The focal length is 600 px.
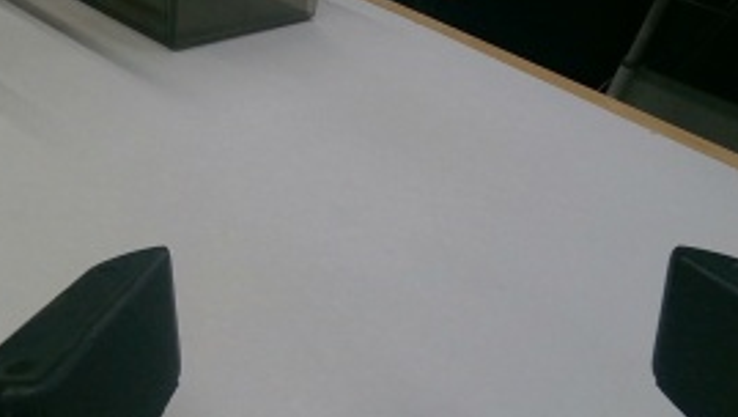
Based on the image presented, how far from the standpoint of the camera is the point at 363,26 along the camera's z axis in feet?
1.503

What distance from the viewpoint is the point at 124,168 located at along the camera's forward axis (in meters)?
0.239

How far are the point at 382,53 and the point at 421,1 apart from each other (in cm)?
166.5

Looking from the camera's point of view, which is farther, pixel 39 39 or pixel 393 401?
pixel 39 39

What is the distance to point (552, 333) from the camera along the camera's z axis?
0.219 metres

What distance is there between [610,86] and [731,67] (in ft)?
0.950

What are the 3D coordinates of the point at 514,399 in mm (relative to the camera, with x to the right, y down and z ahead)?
(46, 61, 187)

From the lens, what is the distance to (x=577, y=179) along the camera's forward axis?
331 millimetres

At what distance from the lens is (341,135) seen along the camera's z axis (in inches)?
12.11

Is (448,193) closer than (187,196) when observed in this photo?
No

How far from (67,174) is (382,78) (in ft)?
0.692

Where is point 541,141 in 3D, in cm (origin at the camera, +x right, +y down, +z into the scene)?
(10.4, -4.0, 36.1)

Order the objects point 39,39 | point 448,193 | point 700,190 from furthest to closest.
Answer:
1. point 700,190
2. point 39,39
3. point 448,193

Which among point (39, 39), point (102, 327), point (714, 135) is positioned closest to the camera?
point (102, 327)

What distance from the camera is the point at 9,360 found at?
6.3cm

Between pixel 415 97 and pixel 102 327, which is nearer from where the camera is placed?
pixel 102 327

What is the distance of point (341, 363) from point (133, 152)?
133mm

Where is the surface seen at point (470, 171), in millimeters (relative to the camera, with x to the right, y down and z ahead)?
(52, -19, 307)

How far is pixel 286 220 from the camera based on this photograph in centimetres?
23.7

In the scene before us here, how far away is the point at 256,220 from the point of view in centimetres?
23.2

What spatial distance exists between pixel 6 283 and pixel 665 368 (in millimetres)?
177

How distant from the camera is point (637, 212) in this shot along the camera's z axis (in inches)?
12.38
